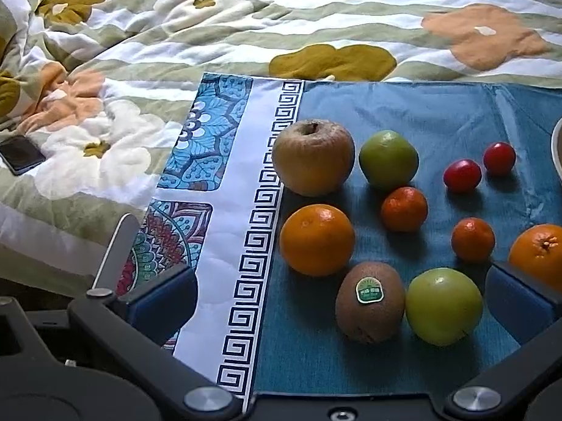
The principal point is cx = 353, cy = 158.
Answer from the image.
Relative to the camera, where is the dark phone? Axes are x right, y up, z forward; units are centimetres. (-66.9, 3.1, 75.8)
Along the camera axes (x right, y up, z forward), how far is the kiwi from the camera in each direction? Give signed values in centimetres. (1.8, -9.9, 30.2)
